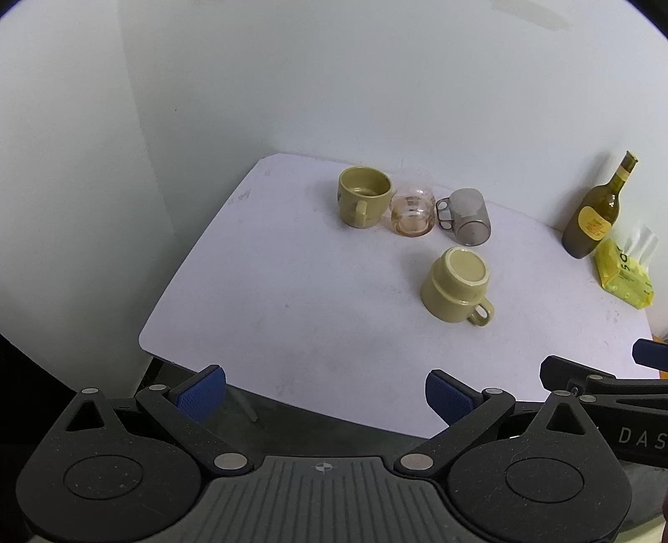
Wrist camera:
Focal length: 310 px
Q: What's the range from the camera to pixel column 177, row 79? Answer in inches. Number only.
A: 22.1
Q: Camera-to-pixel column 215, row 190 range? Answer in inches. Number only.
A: 32.3
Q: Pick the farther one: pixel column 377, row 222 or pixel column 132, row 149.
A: pixel column 132, row 149
